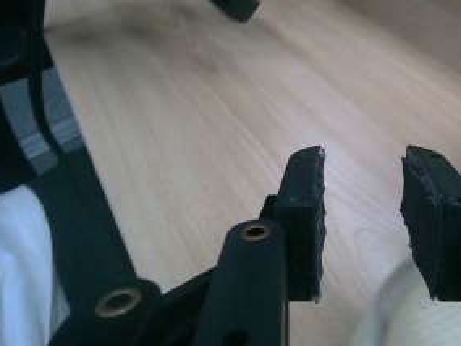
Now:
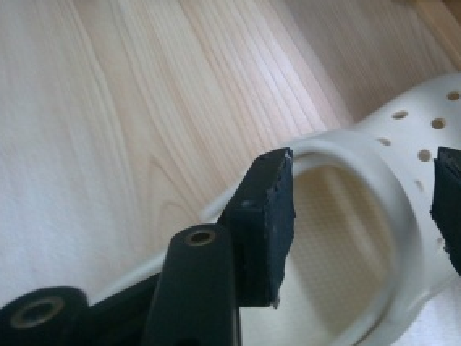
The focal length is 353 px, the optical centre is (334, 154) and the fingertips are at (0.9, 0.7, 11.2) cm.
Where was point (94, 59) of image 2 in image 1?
[233, 115]
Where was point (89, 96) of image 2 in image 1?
[239, 148]
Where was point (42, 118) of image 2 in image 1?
[200, 178]
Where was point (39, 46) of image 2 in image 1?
[179, 117]
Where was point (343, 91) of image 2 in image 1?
out of view
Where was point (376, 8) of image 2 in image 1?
out of view
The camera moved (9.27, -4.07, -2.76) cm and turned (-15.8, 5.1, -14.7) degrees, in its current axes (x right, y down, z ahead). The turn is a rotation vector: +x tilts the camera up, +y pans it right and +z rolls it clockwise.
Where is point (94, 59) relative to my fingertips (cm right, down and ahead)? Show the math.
Same point in image 1: (233, 115)
Lens distortion: small
Without the rotation = (233, 115) rotated by (15.8, -5.1, 14.7) degrees = (216, -24)
Disparity in x = 216 - 94 = 122 px
Pixels from centre = 216 - 334 = -118 px
Depth = (focal length * move right - pixels from centre * move ahead) / disparity = (353 * 9.27 - (-118) * (-2.76)) / 122 = (3272.31 - 325.68) / 122 = 2946.63 / 122 = 24.2 cm
Right of the camera ≈ -16.6 cm
Down from the camera ≈ -6.6 cm
From the fingertips = (right, down, depth) - fingertips = (-16.6, -6.6, 24.2) - (0.9, 0.7, 11.2) = (-17.5, -7.3, 13.0) cm
Between the fingers? no
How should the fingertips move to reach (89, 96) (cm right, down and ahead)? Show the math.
Same point in image 1: (239, 148)
Lens distortion: small
Without the rotation = (239, 148) rotated by (15.8, -5.1, 14.7) degrees = (216, 16)
Disparity in x = 216 - 89 = 127 px
Pixels from centre = 216 - 334 = -118 px
Depth = (focal length * move right - pixels from centre * move ahead) / disparity = (353 * 9.27 - (-118) * (-2.76)) / 127 = (3272.31 - 325.68) / 127 = 2946.63 / 127 = 23.2 cm
Right of the camera ≈ -16.3 cm
Down from the camera ≈ -3.9 cm
From the fingertips = (right, down, depth) - fingertips = (-16.3, -3.9, 23.2) - (0.9, 0.7, 11.2) = (-17.2, -4.6, 12.0) cm
Between the fingers? no
